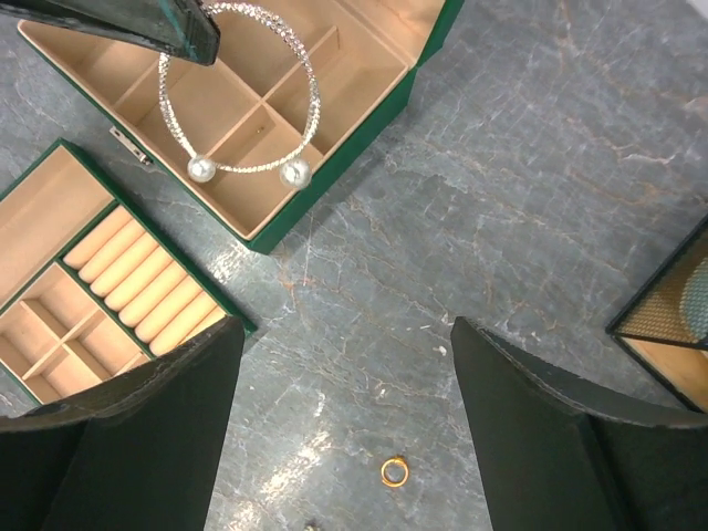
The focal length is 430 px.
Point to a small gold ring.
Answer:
[396,471]

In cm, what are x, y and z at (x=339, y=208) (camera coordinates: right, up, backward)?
(-1.1, 4.7, -35.4)

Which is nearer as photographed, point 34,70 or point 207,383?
point 207,383

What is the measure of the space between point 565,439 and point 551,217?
0.315 m

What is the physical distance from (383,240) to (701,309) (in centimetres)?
23.1

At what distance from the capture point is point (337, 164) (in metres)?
0.324

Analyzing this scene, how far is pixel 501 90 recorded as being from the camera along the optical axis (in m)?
0.357

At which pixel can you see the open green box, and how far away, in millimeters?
[332,166], 316 millimeters

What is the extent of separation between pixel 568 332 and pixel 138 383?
1.114 feet

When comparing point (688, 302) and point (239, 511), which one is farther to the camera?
point (239, 511)

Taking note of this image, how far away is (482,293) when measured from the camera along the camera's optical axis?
0.350m

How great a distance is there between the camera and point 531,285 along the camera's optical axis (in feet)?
1.147

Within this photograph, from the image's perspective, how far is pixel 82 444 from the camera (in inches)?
2.42

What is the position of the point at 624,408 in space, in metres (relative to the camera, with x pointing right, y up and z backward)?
(0.046, -0.024, -0.072)

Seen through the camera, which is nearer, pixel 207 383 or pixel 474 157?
pixel 207 383

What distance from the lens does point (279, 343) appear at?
1.147 ft

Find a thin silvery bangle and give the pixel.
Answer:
(239, 90)

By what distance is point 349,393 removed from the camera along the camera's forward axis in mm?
347

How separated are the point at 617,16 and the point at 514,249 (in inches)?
8.50

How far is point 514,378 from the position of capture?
0.093 m
